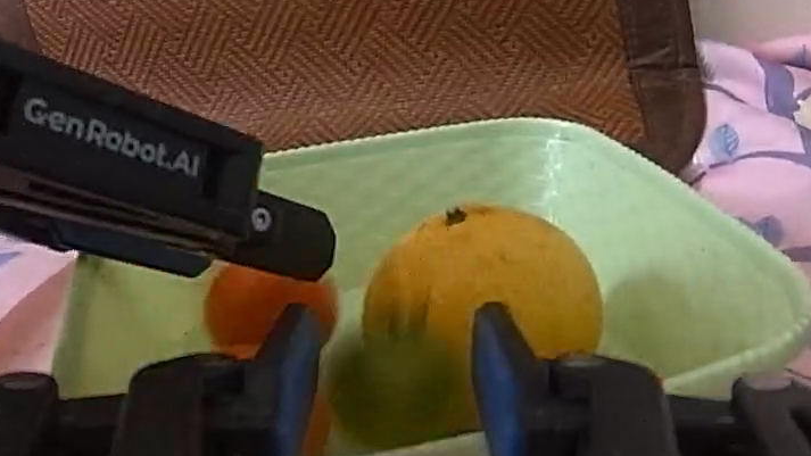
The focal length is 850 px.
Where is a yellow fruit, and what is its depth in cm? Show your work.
Pixel: (470, 258)
Edges: (364, 309), (590, 266)
Size in the image = √((590 - 364)² + (309 - 266)²) = 230 px
Actual size ≈ 6.0 cm
Distance from the camera = focal length × actual size / size in the image = 850 × 6.0 / 230 = 22.2 cm
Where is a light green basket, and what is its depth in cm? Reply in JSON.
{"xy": [704, 305], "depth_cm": 21.5}
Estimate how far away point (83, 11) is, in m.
0.455
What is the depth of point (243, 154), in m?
0.157
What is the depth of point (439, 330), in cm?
19.8
